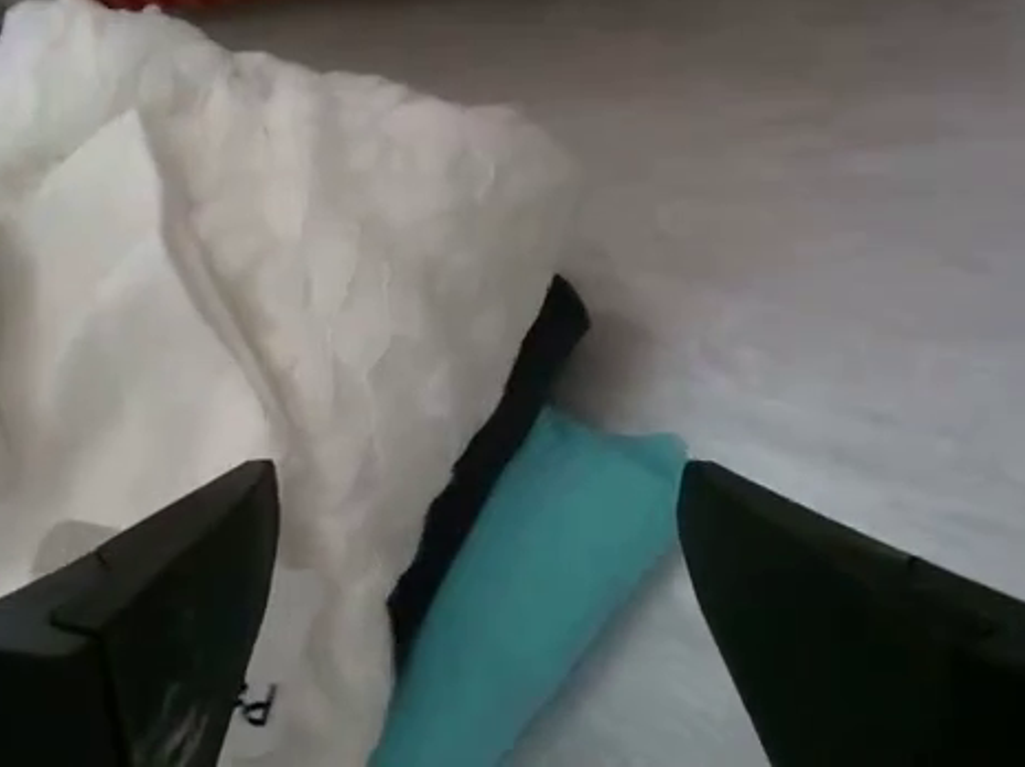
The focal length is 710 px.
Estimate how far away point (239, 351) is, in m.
0.140
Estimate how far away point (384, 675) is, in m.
0.147
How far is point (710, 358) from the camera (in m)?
0.181
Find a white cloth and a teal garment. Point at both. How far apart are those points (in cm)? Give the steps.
White cloth: at (203, 263), depth: about 15.1 cm
Teal garment: at (576, 525), depth: about 17.0 cm
Difference across the image: about 10.3 cm
Depth difference = 17.0 - 15.1 = 1.9 cm
Total distance = sqrt(difference across the image^2 + depth difference^2) = sqrt(10.3^2 + 1.9^2) = 10.5 cm
